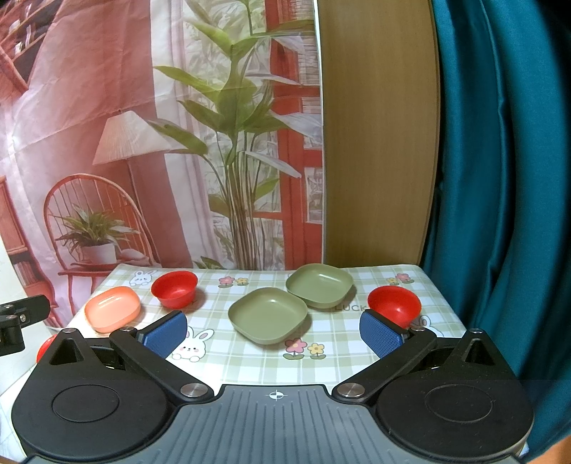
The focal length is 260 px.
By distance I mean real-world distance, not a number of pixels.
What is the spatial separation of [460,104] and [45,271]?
1.459 m

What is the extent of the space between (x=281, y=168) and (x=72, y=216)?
26.61 inches

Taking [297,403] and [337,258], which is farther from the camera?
[337,258]

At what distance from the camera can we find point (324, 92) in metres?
0.558

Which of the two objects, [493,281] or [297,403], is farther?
[493,281]

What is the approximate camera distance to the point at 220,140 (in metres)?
0.597

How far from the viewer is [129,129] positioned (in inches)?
22.14

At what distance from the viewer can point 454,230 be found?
57.3cm

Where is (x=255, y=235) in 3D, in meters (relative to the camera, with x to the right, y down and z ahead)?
(-0.046, -0.039, 0.736)

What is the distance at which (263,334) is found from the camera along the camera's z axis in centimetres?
51.5

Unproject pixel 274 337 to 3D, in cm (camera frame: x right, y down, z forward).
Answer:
(0.5, 17.1, 50.7)

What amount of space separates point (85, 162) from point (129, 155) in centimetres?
15.5

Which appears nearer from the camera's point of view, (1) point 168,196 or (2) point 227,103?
(2) point 227,103

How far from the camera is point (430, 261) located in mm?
704

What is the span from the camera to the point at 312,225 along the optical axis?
27.79 inches

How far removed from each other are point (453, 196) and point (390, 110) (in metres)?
0.268

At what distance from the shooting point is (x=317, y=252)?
0.744 metres
